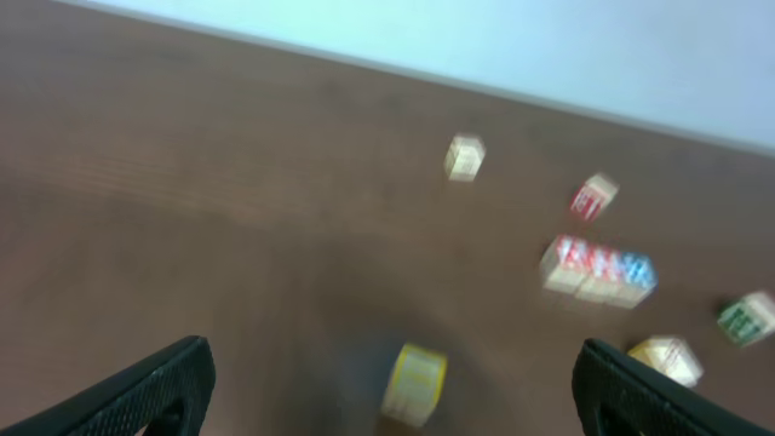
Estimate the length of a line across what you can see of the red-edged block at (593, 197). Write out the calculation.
Physical size ≈ 3.3 cm
Opposite edges: (581, 187), (605, 207)
Size in the image = √((605 - 581)² + (207 - 187)²) = 31 px
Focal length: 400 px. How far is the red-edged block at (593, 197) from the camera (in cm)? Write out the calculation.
Distance from the camera = focal length · physical size / size in the image = 400 · 3.3 / 31 = 42.6 cm
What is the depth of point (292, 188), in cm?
37.9
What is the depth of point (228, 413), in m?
0.24
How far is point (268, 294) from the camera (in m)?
0.30
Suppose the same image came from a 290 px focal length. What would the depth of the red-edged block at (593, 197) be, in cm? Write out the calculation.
Distance from the camera = focal length · physical size / size in the image = 290 · 3.3 / 31 = 30.9 cm
